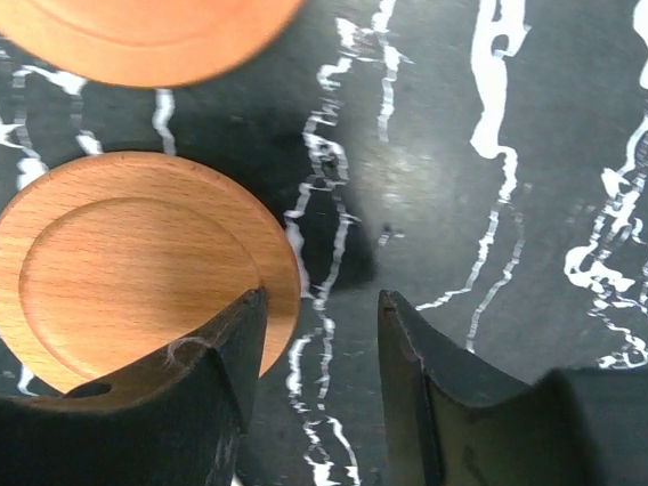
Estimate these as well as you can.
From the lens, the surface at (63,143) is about 13.2cm away.
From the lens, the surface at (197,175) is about 13.5cm away.
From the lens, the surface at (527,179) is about 15.2cm away.
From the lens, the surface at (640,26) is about 13.3cm away.
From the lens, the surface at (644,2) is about 13.0cm away.
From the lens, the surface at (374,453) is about 20.2cm away.
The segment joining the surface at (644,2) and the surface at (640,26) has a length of 0.6cm.
